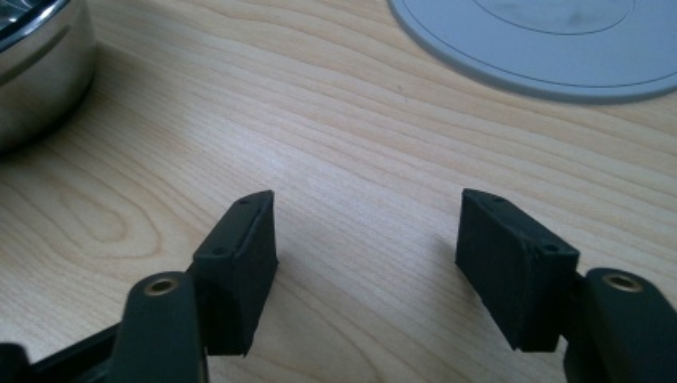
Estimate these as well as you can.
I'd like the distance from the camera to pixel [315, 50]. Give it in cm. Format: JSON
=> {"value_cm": 16.0}
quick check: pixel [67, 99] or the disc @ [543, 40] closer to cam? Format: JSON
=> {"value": "pixel [67, 99]"}
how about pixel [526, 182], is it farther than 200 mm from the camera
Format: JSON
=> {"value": false}
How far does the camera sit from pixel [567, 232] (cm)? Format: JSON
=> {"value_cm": 11.6}
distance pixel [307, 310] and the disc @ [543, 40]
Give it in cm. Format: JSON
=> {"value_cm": 15.7}
